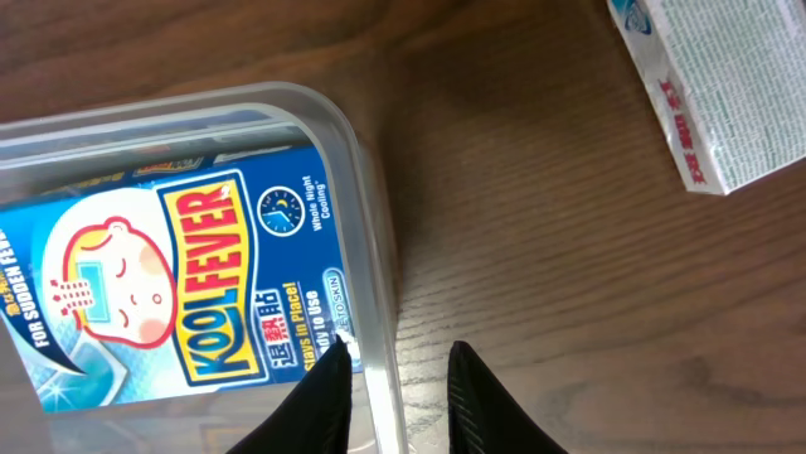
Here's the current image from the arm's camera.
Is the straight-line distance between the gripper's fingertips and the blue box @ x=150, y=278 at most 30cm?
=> yes
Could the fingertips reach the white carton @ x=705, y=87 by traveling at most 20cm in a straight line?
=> yes
